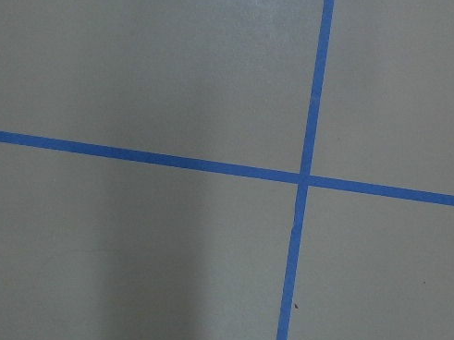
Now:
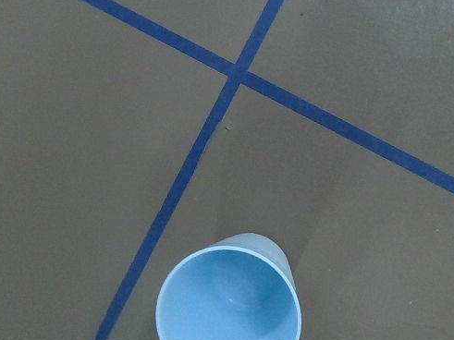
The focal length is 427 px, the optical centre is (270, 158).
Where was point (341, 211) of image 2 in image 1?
out of view
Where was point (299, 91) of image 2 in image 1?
out of view
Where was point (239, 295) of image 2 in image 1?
out of view
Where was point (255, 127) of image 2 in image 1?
out of view
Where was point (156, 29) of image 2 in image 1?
out of view
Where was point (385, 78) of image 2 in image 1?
out of view
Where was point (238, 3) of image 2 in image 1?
out of view
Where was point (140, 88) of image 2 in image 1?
out of view
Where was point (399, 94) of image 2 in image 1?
out of view
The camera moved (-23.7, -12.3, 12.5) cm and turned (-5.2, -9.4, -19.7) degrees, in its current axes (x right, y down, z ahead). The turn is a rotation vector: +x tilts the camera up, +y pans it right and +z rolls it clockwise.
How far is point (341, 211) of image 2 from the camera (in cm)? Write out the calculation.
In image 1: out of view, so can't triangulate
Estimated depth ≈ 29.9 cm
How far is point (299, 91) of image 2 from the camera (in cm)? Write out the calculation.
In image 1: out of view, so can't triangulate
Estimated depth ≈ 30.0 cm
